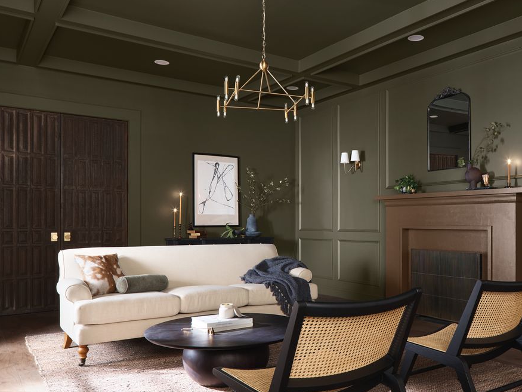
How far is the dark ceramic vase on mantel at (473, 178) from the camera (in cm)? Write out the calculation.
Edge pixels: (470, 164), (470, 189)
Actual size ≈ 25.0 cm
Size in pixels = 189 - 164 = 25 px
Focal length ≈ 510 px
Distance = focal length · actual size / size in pixels = 510 · 25.0 / 25 = 510.0 cm
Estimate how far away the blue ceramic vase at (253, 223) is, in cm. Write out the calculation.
Edge pixels: (252, 213), (252, 236)
Actual size ≈ 30.9 cm
Size in pixels = 236 - 213 = 23 px
Distance = focal length · actual size / size in pixels = 510 · 30.9 / 23 = 685.2 cm
